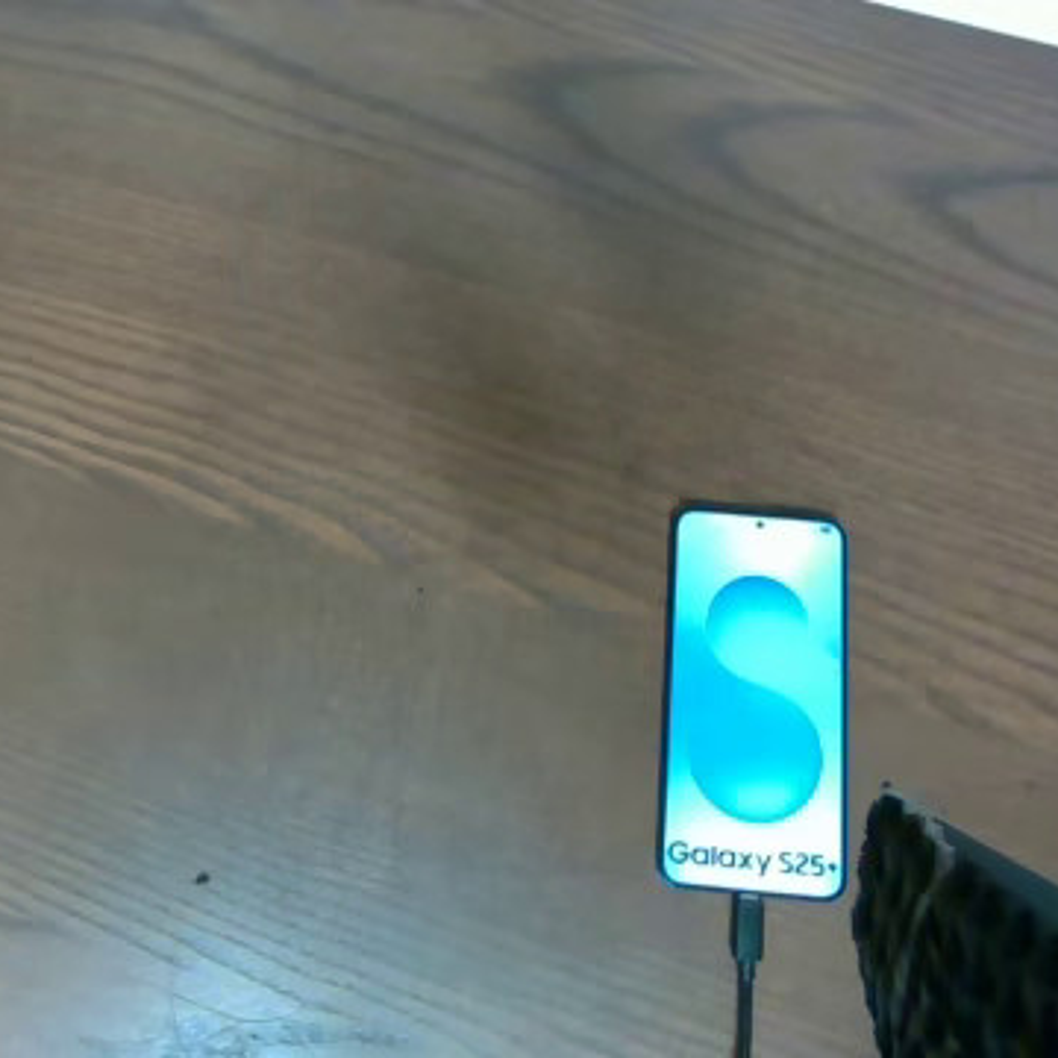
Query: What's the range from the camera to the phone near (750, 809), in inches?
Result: Close to 15 in.
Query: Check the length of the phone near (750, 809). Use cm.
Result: Roughly 16 cm at its longest.
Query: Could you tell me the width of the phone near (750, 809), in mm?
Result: About 77 mm across.
